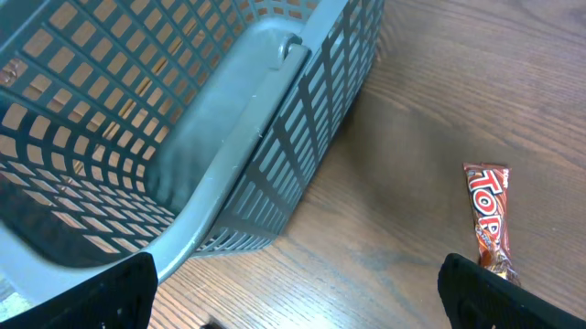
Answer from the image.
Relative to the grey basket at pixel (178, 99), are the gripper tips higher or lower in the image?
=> lower
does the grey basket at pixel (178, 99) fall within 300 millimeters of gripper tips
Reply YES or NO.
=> NO
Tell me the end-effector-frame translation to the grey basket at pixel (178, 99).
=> left: 176 millimeters / down: 35 millimeters / forward: 372 millimeters
